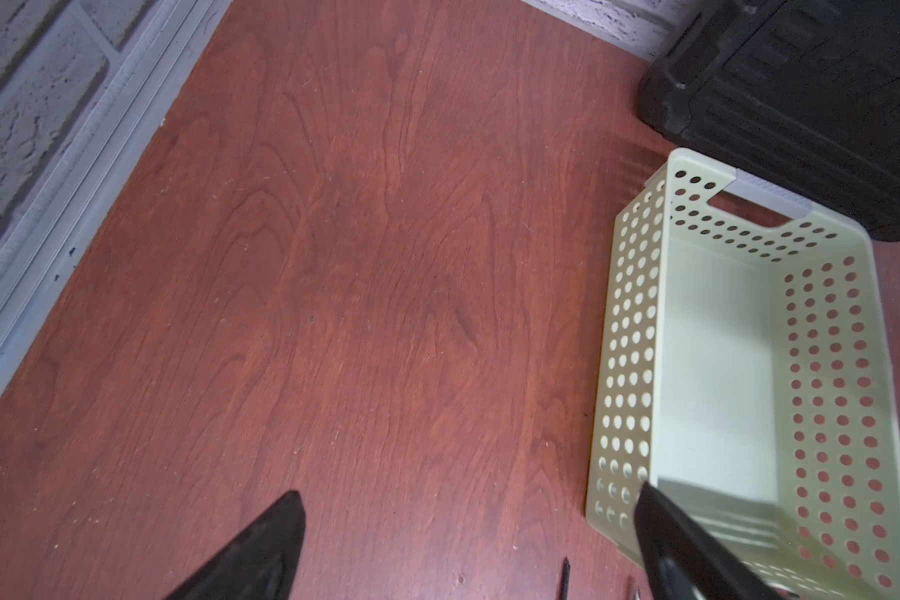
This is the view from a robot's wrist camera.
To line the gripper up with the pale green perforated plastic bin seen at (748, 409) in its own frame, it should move 26 centimetres right and 14 centimetres down.
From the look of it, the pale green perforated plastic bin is 32 centimetres from the camera.
